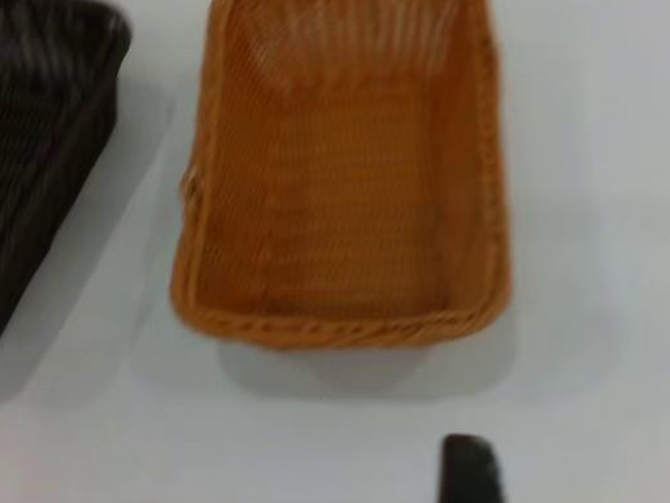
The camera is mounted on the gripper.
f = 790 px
Of the brown basket near (343,165) and the point at (518,416), the more distant from the viewpoint is the brown basket near (343,165).
Along the camera's viewing axis, the point at (494,194) is 47 centimeters out.
The distance between the lens and the point at (235,416) is 49 centimeters.
The brown basket near (343,165) and the point at (494,194) sit about 14 centimeters from each other.
The distance separating the point at (386,495) and the point at (658,286) is roughly 21 centimeters.
Going straight from the point at (518,416) to the point at (177,13) covers 43 centimeters.
